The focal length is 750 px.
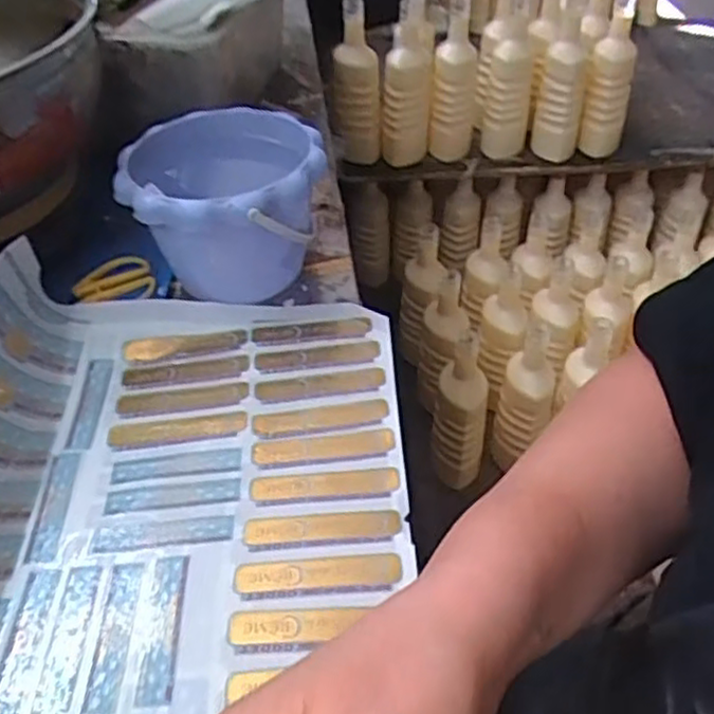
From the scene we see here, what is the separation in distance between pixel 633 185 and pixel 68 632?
1.279 m

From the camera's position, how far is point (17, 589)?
43.1 centimetres

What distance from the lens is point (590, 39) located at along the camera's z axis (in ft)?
4.423

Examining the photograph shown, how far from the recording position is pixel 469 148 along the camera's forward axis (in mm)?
1400

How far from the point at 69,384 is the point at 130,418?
0.061m

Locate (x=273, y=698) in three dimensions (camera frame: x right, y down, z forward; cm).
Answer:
(-2.4, 10.0, 21.9)

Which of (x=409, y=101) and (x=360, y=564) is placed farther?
(x=409, y=101)

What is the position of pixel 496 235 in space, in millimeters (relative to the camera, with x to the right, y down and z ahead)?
(250, -218, 1332)

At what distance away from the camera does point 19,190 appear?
0.541m

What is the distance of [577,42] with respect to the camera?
1292 millimetres

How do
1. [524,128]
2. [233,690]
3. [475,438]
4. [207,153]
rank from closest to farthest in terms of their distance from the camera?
1. [233,690]
2. [207,153]
3. [475,438]
4. [524,128]

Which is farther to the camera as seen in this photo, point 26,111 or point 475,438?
point 475,438

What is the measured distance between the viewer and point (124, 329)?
57.9cm

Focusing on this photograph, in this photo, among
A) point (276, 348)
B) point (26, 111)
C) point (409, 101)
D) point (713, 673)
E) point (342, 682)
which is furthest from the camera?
point (409, 101)

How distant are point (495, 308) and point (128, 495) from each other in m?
0.782

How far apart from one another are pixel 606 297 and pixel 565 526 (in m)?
0.984

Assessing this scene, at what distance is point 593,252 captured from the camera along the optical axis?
1.259m

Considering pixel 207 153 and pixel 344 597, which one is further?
pixel 207 153

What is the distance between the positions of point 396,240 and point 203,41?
839 millimetres

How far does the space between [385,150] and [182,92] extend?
2.168 feet

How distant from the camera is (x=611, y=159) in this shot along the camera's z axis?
1.412 meters

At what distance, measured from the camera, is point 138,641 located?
1.318 ft

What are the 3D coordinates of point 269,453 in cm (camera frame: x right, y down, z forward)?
(-5.8, 6.4, 49.7)
